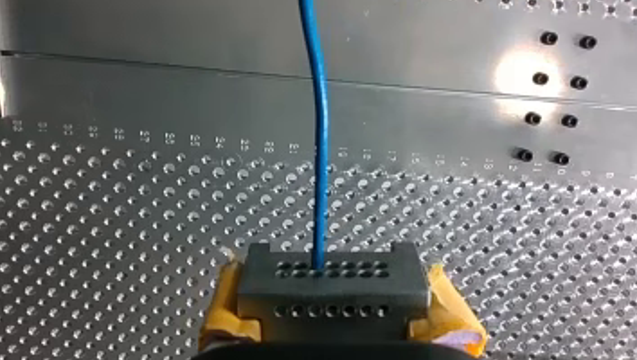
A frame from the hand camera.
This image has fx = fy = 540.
Estimate the camera's range to point (251,150). Tell me briefly.
Looks like 0.441 metres.
Estimate the camera's range to point (166,326). Tell me briefly.
Looks like 0.482 metres.
Estimate the camera's range to point (45,171). Tell me briefly.
Looks like 0.446 metres.
Estimate the camera's range to point (94,81). Tell me briefly.
Looks like 0.428 metres.
Estimate the camera's range to point (62,351). Tell me briefly.
Looks like 0.492 metres.
Estimate the camera's range to point (427,18). Tell me briefly.
Looks like 0.414 metres.
How long would a straight line from point (427,18) to point (45,171) be? Tell me briefly.
roughly 0.326 metres
Say the depth of point (576,58). Tell me briefly.
Approximately 0.421 metres.
